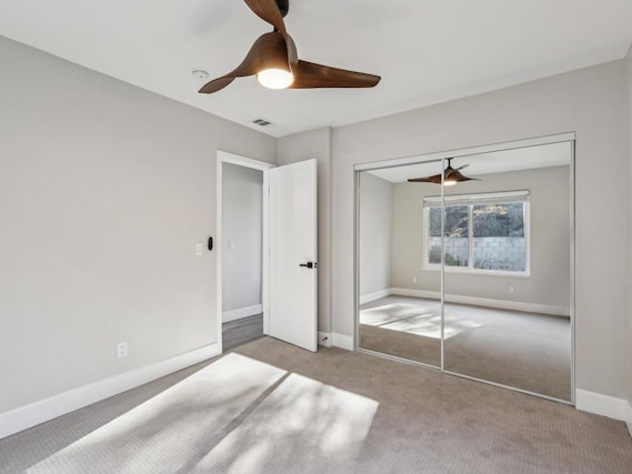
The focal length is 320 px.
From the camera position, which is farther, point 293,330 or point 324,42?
point 293,330

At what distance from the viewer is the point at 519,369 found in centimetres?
309

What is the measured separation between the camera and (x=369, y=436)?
2110mm

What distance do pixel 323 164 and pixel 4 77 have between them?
2.78 m

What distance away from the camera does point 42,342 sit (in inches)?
86.6

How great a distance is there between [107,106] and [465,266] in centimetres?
351

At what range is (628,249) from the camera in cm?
234

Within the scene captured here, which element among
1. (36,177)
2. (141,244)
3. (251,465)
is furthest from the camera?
(141,244)

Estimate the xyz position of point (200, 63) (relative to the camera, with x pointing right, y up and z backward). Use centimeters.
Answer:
(-87, 130, -240)

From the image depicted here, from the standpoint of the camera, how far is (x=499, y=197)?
3093 mm

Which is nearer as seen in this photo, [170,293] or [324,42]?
[324,42]

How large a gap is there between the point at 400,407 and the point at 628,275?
1.84 meters

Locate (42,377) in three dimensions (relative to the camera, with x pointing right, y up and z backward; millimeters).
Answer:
(-1920, -990, -2194)

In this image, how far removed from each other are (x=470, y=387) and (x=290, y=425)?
165cm

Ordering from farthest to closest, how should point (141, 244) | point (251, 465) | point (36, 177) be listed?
1. point (141, 244)
2. point (36, 177)
3. point (251, 465)

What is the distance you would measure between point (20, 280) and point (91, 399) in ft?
3.44

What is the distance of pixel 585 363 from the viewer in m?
2.51

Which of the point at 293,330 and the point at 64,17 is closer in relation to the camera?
the point at 64,17

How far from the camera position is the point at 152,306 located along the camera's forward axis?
2.88 m

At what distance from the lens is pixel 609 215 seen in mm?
2429

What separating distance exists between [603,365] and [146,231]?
3.76 metres

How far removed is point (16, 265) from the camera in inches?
81.8

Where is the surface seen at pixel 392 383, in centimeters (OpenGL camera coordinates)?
(67, -130, -289)
